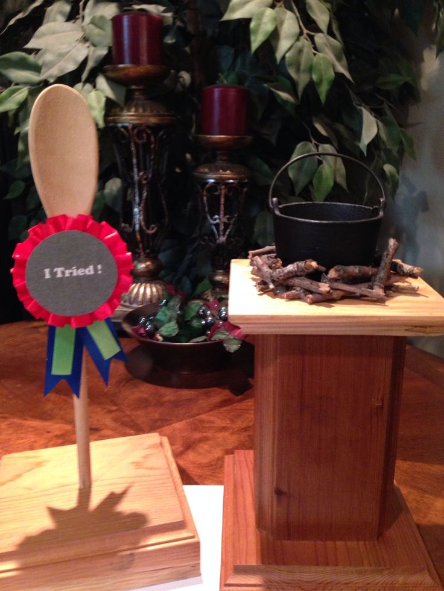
breadth of the red pleated rosette (cm):
9
breadth of the cast iron pot seen at (326, 226) (cm):
9
real length of the wooden spoon (cm):
30
closer to camera (the wooden spoon vs the metal scrollwork stand seen at (142, 177)):
wooden spoon
length estimate for the pile of twigs (cm):
13
Euclidean the metal scrollwork stand seen at (142, 177)–the cast iron pot seen at (326, 226) (cm):
48
the red pleated rosette distance from viewpoint (cm):
62
